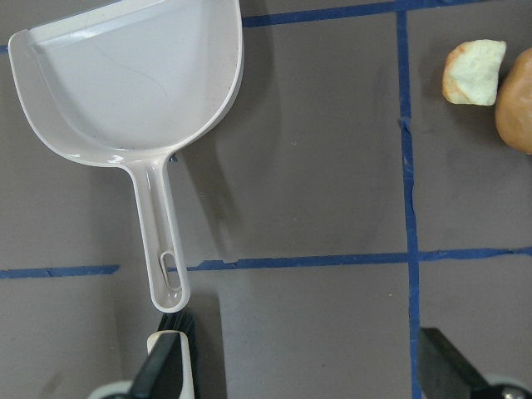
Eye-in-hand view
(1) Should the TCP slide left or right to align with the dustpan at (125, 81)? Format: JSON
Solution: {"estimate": "left"}
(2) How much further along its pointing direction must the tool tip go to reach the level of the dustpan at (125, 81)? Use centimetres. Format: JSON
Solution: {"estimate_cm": 22.6}
